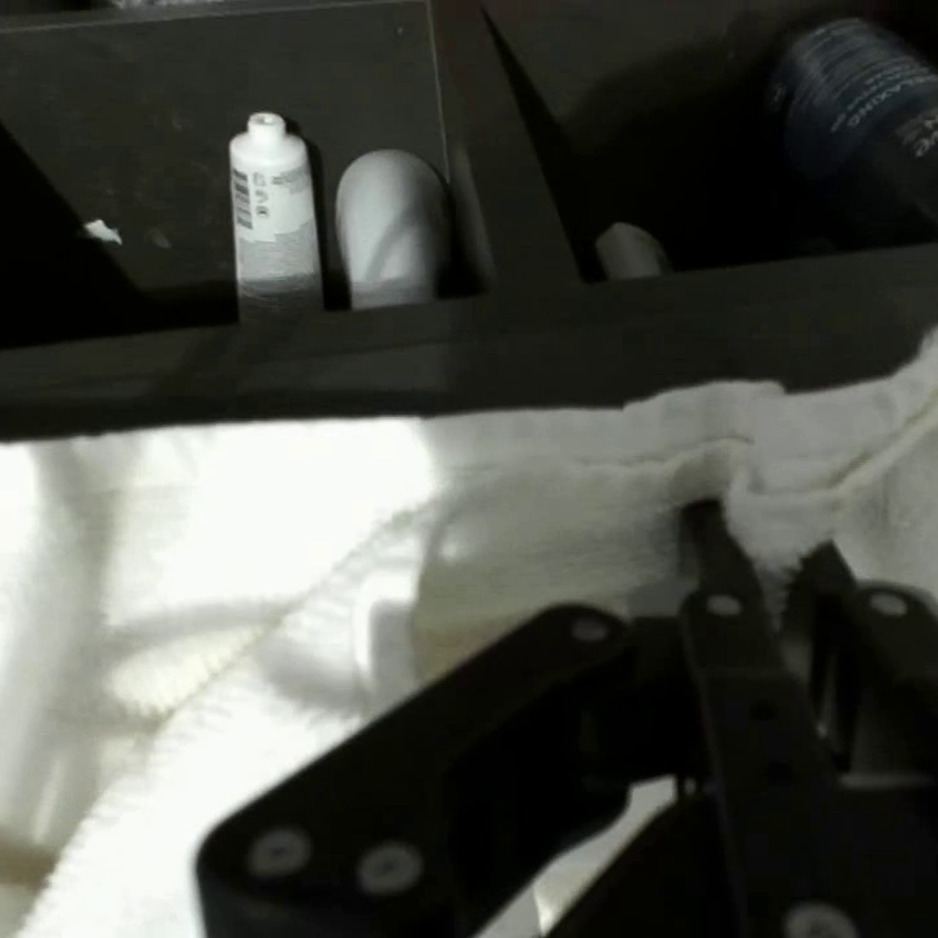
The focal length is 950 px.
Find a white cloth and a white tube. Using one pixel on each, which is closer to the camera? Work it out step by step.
White cloth: pixel (86, 627), depth ≈ 16.7 cm
White tube: pixel (276, 236), depth ≈ 40.6 cm
Comparison: 16.7 < 40.6
Closer to the camera: white cloth
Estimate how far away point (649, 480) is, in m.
0.155
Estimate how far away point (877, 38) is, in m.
0.381
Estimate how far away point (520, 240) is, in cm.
22.5
